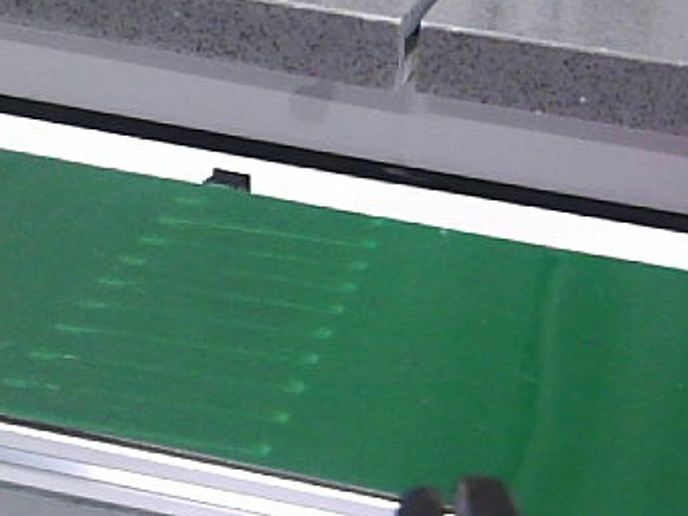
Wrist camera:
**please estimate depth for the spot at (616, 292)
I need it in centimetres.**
34.5 centimetres

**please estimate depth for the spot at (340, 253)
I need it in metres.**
0.358 metres

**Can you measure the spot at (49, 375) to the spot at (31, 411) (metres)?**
0.016 metres

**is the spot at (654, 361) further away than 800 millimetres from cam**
no

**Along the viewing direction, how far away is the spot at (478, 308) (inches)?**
13.1 inches

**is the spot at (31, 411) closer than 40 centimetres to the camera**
yes

